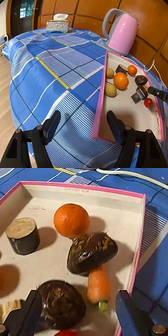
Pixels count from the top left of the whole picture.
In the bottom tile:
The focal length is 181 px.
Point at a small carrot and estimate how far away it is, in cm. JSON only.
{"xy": [98, 286], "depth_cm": 14.6}
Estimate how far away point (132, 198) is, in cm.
20.8
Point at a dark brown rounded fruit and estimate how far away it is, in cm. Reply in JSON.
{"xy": [63, 304], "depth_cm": 13.5}
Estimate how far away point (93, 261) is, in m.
0.153
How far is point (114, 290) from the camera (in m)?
0.162
